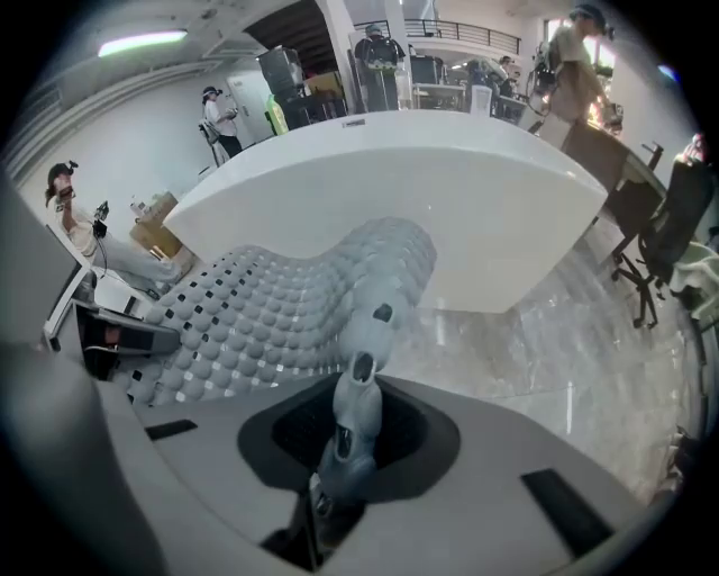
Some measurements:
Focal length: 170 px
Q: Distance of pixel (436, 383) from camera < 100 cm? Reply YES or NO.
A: YES
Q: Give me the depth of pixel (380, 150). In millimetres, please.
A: Its depth is about 225 mm.
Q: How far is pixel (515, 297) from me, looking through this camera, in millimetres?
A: Its depth is about 470 mm.
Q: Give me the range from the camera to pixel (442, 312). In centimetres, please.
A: Maybe 61.6 cm.
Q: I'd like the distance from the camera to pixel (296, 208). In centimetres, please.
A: Somewhere near 35.6 cm.
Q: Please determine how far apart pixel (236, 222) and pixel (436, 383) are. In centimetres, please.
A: ~81.0 cm
